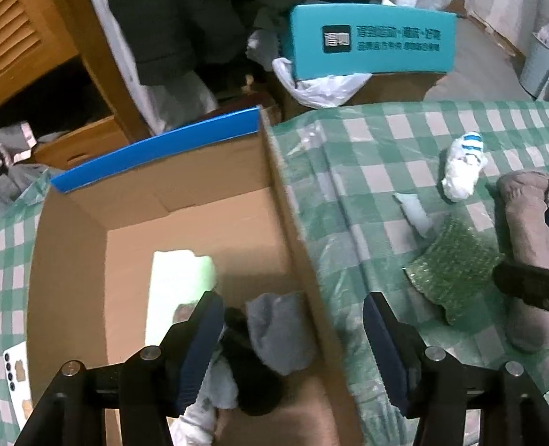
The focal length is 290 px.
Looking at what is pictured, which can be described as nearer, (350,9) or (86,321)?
(86,321)

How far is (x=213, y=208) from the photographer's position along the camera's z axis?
306mm

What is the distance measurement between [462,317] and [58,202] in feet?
1.361

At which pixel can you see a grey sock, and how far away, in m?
(279, 327), 0.185 m

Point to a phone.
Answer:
(15,379)

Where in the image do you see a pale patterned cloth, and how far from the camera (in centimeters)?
(199, 421), 17.7 centimeters

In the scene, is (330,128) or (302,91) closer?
(330,128)

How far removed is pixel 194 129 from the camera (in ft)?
0.709

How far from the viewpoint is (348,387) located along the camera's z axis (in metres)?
0.119

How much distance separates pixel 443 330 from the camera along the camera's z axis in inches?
8.68

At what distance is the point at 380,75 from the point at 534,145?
0.309 metres

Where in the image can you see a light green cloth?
(181,280)

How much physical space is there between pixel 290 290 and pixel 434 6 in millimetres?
605

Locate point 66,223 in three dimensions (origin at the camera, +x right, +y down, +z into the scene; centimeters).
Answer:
(-21.2, 0.0, 23.7)

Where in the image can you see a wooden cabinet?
(2, 8)

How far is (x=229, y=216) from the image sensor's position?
0.981 ft

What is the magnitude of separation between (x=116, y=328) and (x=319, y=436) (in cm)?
22.6

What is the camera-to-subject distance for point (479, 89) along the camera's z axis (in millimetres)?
871

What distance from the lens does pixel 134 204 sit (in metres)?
0.281

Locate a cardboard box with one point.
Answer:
(289, 232)

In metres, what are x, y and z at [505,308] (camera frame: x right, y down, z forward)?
(0.243, 0.092, 0.224)

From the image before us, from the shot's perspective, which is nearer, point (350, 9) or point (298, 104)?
point (350, 9)

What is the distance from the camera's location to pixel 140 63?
1.392 feet
